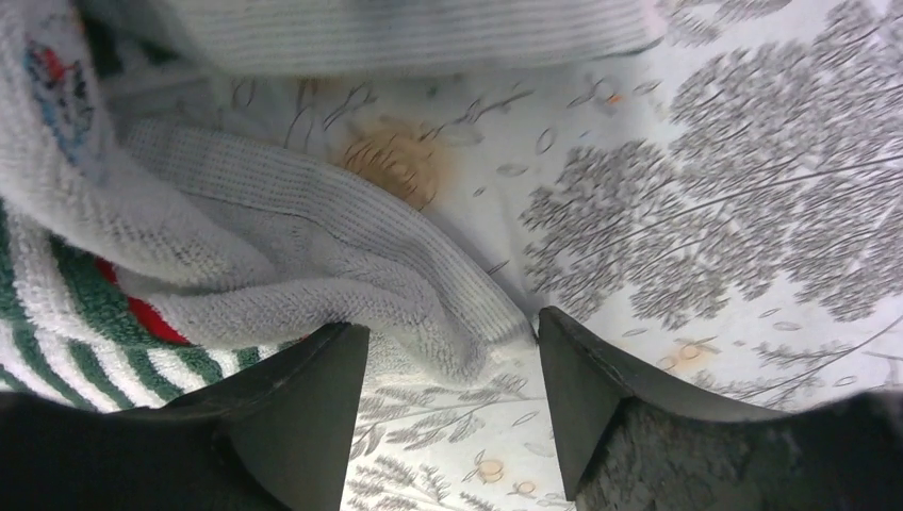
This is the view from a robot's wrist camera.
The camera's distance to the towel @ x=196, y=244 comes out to 4.5 in.
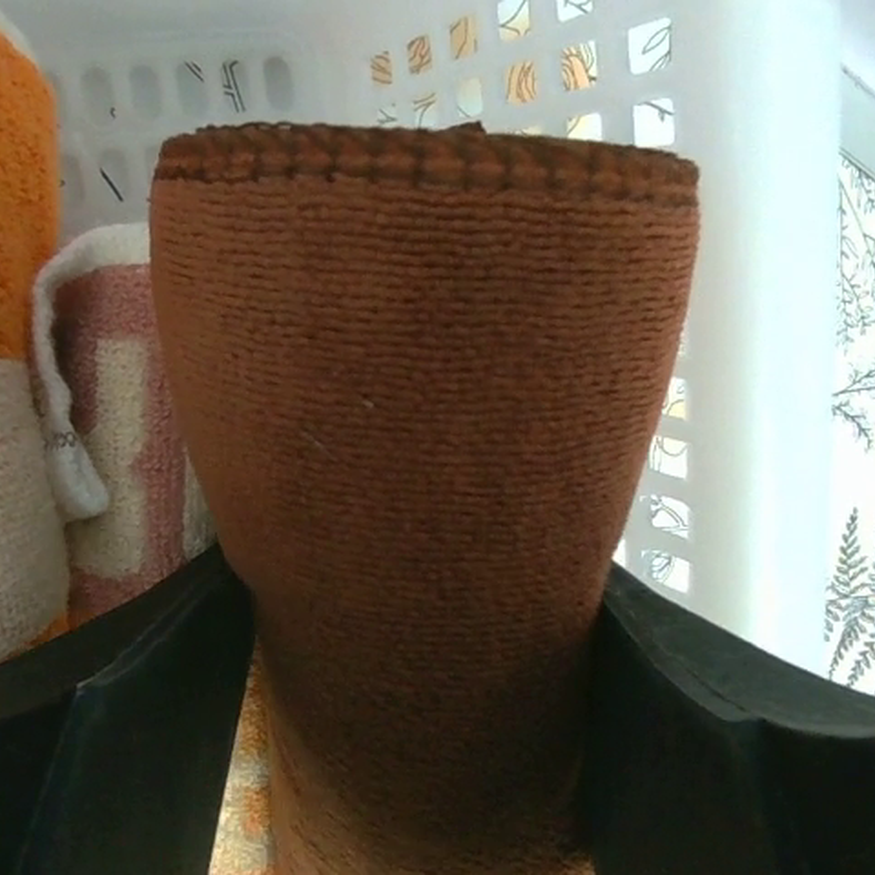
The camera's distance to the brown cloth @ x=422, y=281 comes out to 3.0 in.
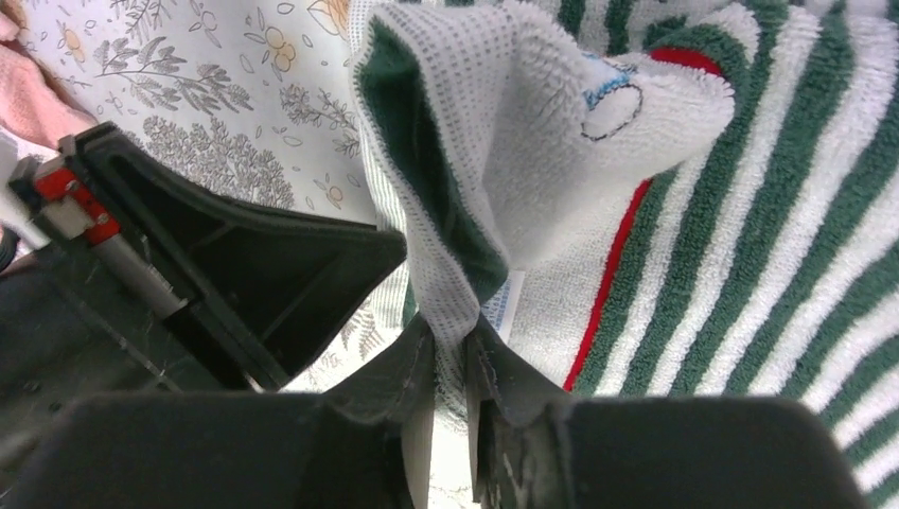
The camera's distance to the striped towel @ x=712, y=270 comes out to 5.8 in.
